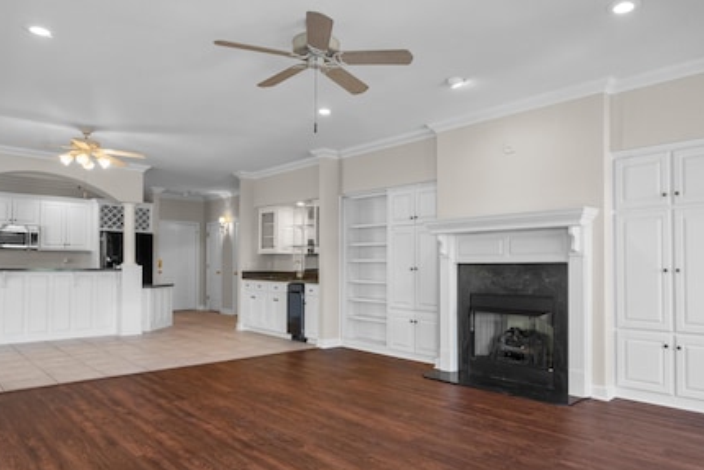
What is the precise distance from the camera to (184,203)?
40.9 ft

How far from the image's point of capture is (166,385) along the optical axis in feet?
16.3

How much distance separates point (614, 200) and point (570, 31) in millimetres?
1637

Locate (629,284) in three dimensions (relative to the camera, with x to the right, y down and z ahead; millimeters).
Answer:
(2452, 434, 4135)

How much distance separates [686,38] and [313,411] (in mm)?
3981

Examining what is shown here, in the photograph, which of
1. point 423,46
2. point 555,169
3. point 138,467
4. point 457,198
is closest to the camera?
point 138,467

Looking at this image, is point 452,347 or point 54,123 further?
point 54,123

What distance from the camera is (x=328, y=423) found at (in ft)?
12.2

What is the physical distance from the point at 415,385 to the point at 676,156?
3.12 m

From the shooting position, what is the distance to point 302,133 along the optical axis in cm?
634

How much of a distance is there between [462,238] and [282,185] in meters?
4.08

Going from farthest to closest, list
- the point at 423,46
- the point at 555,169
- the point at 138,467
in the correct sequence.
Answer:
1. the point at 555,169
2. the point at 423,46
3. the point at 138,467

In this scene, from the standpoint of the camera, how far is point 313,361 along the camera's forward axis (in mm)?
6102

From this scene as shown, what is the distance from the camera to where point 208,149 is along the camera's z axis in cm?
733

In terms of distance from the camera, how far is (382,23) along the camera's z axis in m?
3.40

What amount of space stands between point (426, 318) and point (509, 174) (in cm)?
205

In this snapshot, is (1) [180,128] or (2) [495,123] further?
(1) [180,128]

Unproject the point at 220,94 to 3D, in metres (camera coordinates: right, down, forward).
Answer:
(-1.23, -1.33, 4.94)

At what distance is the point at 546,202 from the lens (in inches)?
181

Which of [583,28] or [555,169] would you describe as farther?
[555,169]

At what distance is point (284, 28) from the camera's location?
11.5ft

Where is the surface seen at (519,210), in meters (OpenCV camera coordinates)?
(1.67, -0.24, 4.78)

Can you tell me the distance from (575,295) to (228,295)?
9159 mm
